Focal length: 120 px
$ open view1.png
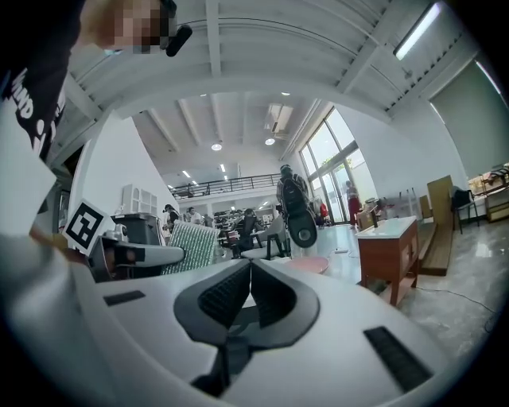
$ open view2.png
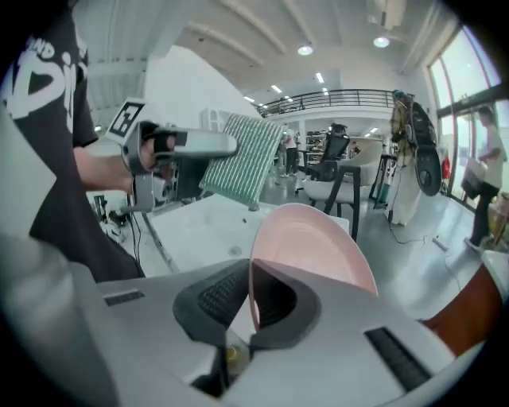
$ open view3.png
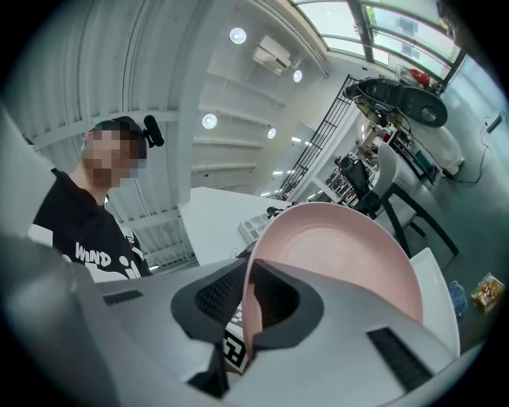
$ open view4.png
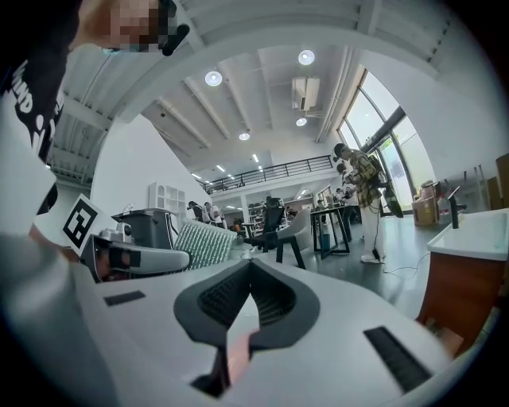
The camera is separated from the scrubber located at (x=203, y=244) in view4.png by 0.16 m.
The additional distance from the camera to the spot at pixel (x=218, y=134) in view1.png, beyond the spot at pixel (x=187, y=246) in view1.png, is 5.88 m.
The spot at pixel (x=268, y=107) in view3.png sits 5.12 m from the camera.
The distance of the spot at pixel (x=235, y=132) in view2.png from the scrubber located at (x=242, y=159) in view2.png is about 0.04 m.
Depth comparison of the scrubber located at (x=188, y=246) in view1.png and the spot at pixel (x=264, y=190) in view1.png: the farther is the spot at pixel (x=264, y=190) in view1.png.
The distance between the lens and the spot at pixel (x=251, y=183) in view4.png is 6.85 m.
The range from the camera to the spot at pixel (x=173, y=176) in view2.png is 0.17 m.
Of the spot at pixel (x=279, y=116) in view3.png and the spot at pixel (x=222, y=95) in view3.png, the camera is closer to the spot at pixel (x=222, y=95) in view3.png.
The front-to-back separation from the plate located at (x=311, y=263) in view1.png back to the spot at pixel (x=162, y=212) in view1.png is 2.38 m.
